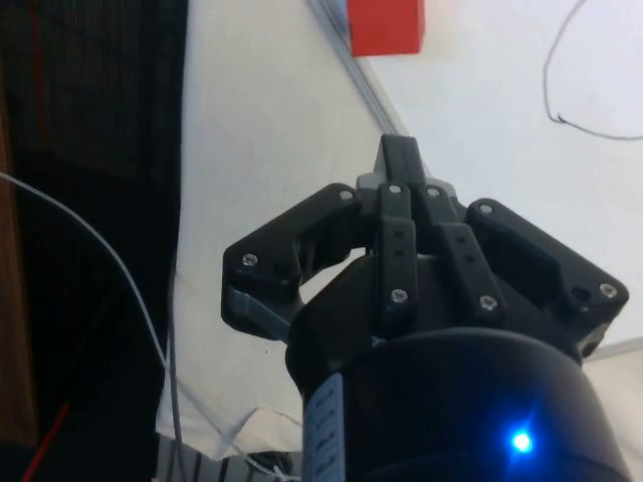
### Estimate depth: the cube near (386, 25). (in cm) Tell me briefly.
Its depth is about 42.5 cm.

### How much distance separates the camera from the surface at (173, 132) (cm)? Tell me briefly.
145.0 cm from the camera.

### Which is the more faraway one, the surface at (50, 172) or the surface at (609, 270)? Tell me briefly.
The more distant is the surface at (50, 172).

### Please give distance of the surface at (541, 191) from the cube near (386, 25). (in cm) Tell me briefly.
The distance is about 22.4 cm.

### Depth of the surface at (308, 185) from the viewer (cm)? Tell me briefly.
It's roughly 59.0 cm from the lens.

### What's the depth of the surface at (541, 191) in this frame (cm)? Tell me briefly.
I'd say 55.4 cm.

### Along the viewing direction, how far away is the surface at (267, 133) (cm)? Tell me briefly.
Estimated at 56.2 cm.

